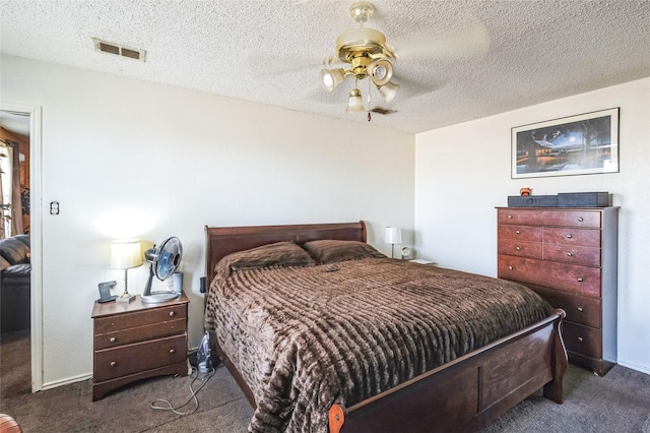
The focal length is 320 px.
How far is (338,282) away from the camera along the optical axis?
2.59 meters

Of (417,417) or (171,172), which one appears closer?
(417,417)

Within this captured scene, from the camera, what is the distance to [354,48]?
6.06 ft

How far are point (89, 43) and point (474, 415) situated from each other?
3.47 m

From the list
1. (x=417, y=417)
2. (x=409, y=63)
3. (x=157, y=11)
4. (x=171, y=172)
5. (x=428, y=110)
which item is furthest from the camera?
(x=428, y=110)

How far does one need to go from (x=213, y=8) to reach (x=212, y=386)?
8.71 ft

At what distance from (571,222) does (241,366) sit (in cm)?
304

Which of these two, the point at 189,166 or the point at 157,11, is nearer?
the point at 157,11

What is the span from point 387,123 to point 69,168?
3.56 metres

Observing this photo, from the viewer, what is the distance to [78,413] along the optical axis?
2.20m

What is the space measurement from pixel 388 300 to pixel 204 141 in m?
2.40

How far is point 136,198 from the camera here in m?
2.91

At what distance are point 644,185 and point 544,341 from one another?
1.83 meters

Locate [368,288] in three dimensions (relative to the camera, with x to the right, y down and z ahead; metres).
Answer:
(0.32, 0.54, 2.40)

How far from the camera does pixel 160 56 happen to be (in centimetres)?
244

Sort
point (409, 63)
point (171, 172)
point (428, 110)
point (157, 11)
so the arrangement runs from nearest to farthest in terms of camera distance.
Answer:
1. point (157, 11)
2. point (409, 63)
3. point (171, 172)
4. point (428, 110)

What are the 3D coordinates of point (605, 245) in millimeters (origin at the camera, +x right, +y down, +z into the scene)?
(2446, 252, 2779)

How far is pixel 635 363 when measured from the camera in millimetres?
2867

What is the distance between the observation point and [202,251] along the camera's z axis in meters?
3.23

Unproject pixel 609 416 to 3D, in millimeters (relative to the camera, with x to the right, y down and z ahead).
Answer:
(1941, 1360, 2174)

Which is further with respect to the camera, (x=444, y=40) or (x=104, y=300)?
(x=104, y=300)

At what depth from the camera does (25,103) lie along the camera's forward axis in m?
2.47

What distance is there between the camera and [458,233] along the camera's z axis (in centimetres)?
438
